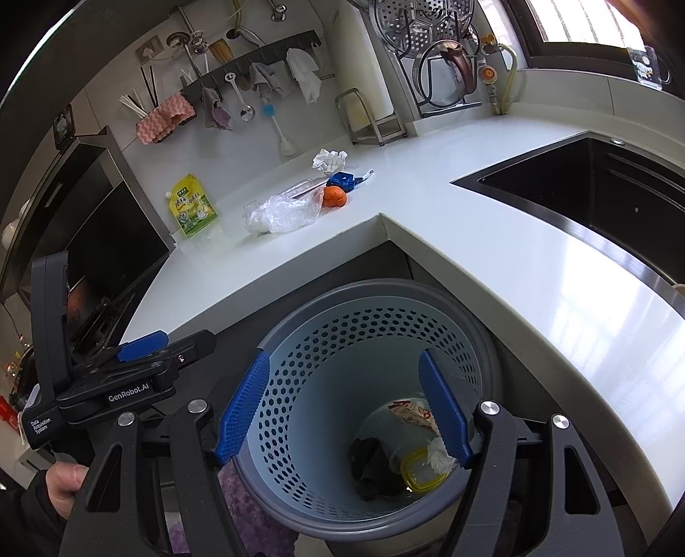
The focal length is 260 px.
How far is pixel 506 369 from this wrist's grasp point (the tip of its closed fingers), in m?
0.136

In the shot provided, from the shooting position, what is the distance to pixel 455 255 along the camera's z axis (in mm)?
181

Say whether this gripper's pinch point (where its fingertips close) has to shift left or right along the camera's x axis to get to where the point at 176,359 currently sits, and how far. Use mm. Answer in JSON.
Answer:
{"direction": "left", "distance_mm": 107}

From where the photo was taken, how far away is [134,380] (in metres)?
0.106

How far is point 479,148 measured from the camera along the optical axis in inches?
13.57

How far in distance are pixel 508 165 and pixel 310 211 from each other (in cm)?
27.4

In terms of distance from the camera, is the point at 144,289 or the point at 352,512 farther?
the point at 144,289

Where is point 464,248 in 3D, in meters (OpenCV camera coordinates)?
(0.091, -0.033, 0.183)

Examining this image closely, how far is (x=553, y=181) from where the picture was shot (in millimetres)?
287

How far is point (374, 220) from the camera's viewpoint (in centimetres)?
28.5

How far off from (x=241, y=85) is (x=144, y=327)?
0.692m

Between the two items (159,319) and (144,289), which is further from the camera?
(144,289)

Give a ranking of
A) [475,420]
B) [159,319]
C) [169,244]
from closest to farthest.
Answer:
[475,420] < [159,319] < [169,244]

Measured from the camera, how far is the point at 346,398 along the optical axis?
1.321ft

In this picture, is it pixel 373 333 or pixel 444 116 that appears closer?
pixel 373 333

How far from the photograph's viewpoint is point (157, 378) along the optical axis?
114mm

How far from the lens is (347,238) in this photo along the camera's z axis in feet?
0.942

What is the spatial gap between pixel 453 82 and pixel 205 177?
0.765 meters

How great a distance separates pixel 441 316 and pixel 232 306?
9.14 inches

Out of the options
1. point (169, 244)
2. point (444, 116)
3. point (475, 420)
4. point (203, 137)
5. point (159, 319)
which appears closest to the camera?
point (475, 420)

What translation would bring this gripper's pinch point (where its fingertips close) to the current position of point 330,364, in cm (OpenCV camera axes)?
(-2.0, 6.6, 23.6)

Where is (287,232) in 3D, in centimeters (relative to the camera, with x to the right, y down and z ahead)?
(-7.7, -8.1, 34.7)

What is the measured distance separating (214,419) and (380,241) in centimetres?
26.6

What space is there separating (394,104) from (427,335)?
0.579m

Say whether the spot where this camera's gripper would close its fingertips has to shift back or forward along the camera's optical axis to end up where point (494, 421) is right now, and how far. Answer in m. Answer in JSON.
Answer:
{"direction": "back", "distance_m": 0.066}

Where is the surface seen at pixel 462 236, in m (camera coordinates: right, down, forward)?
(0.095, -0.045, 0.194)

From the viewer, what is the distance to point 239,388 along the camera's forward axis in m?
0.084
